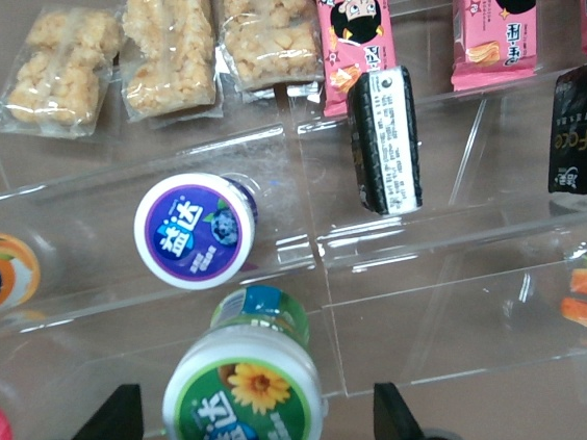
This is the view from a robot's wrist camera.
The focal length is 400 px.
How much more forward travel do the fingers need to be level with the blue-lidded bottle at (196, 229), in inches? roughly 1.5 in
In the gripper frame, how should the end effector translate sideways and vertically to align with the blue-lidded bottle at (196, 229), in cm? 3.2 cm to the left, 5.9 cm up
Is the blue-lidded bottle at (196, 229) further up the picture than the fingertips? yes
